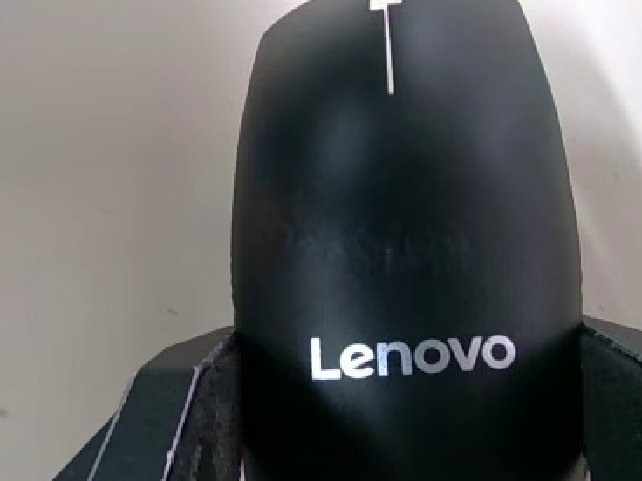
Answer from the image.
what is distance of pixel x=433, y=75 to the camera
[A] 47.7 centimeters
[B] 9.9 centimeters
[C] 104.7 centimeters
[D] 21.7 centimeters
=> B
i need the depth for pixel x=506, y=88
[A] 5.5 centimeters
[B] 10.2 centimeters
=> B
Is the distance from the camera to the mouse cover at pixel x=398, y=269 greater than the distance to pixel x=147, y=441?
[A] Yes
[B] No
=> A
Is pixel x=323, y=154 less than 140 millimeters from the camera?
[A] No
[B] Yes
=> B
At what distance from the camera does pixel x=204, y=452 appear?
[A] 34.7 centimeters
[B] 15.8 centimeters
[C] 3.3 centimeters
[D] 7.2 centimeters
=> D
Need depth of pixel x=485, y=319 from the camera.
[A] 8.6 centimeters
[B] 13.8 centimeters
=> A
